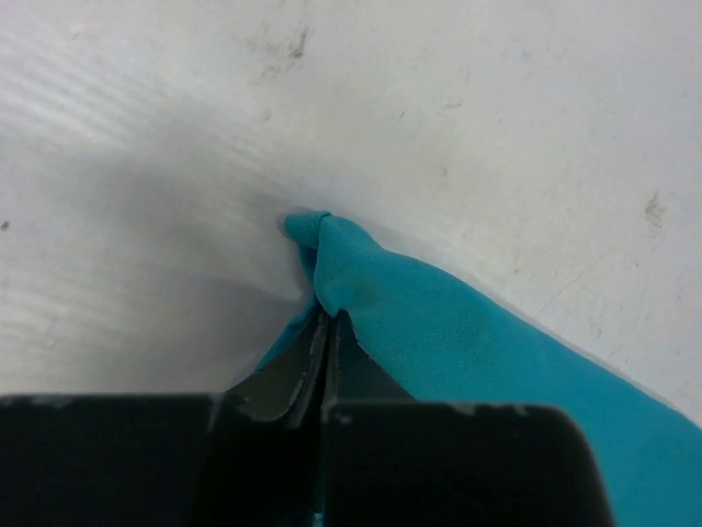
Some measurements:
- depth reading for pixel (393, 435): 3.1 cm
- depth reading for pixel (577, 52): 17.5 cm
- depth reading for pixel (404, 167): 15.4 cm
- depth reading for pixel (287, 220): 14.0 cm
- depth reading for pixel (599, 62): 18.0 cm
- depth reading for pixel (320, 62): 13.5 cm
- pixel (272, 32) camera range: 12.8 cm
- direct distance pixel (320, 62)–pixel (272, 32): 1.7 cm
